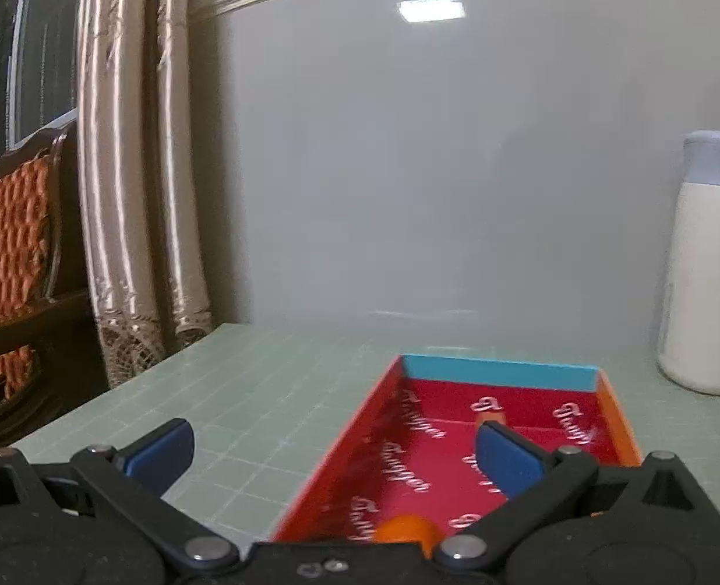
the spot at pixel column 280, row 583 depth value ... 5.0 cm
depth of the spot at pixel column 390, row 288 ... 60.2 cm
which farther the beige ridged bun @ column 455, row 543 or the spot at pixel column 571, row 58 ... not visible
